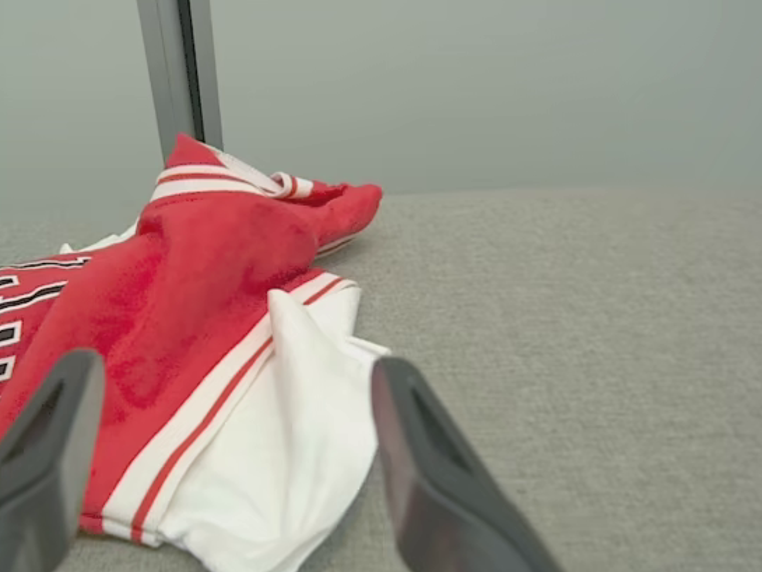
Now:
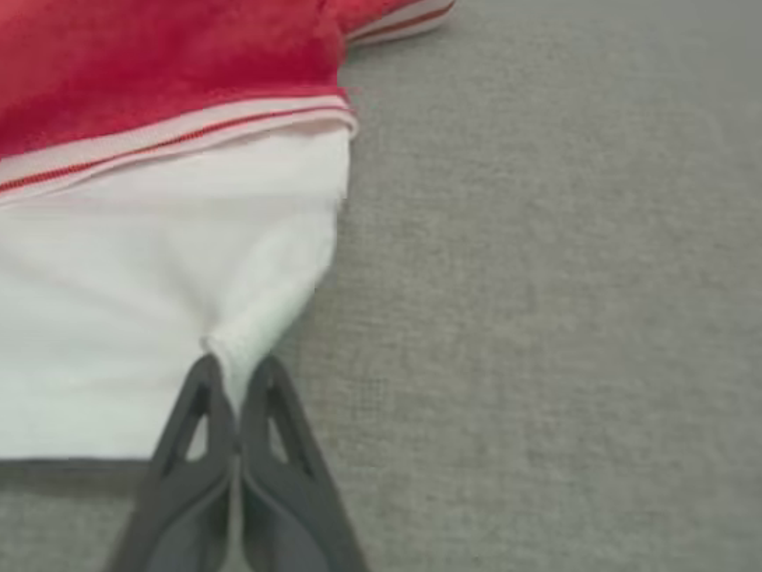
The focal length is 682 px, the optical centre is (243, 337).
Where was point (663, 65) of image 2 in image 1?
[466, 268]
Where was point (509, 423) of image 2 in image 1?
[358, 516]
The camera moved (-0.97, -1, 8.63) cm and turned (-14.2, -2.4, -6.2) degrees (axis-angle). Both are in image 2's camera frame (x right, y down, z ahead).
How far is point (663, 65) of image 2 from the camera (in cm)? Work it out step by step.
Match in image 1: (466, 268)
Lens distortion: too large to triangulate
Depth by eye: about 21.9 cm
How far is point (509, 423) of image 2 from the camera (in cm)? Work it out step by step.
Match in image 1: (358, 516)
Lens distortion: small
Without the rotation = (358, 516) rotated by (14.2, 2.4, 6.2) degrees = (373, 356)
Disparity in x = 373 - 509 = -136 px
Pixels from centre = 373 - 243 = 130 px
Depth = (focal length * move right - pixels from centre * move ahead) / disparity = (682 * (-0.97) - 130 * 8.63) / (-136) = (-661.54 - 1121.9) / (-136) = -1783.44 / (-136) = 13.1 cm
